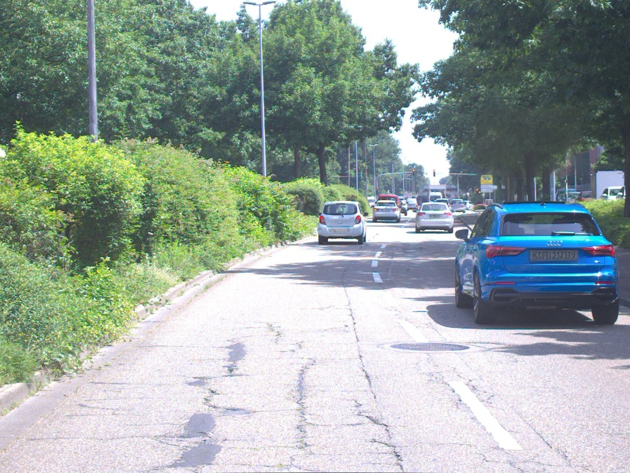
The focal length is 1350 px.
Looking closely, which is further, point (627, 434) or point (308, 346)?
point (308, 346)

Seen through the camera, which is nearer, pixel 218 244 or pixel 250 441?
pixel 250 441

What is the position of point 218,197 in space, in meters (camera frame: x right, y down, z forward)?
(-2.12, -0.85, 29.59)

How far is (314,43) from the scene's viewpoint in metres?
75.1

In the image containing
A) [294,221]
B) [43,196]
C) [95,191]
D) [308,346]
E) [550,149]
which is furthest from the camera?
[550,149]

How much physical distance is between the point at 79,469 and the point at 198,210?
2125 cm

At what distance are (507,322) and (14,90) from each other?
1741 inches

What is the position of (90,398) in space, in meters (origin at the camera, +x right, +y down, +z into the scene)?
(-1.74, 1.24, 10.42)

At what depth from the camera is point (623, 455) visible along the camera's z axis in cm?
835

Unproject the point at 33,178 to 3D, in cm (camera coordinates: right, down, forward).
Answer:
(-345, -71, 1651)

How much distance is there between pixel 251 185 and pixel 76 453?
3146 cm

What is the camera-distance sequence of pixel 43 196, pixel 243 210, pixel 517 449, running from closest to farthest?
pixel 517 449
pixel 43 196
pixel 243 210

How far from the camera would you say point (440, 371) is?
12.3 metres

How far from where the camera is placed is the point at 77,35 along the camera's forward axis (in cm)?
5336

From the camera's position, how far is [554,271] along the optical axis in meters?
16.0

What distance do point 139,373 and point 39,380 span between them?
4.54ft

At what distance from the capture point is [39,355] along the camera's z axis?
35.9 feet

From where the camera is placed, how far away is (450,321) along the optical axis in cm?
1752

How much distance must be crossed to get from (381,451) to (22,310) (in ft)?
13.6

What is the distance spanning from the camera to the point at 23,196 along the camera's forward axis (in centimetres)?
1589

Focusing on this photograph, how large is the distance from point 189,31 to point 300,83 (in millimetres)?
8859

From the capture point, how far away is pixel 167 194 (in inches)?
973

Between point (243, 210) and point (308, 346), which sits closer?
point (308, 346)
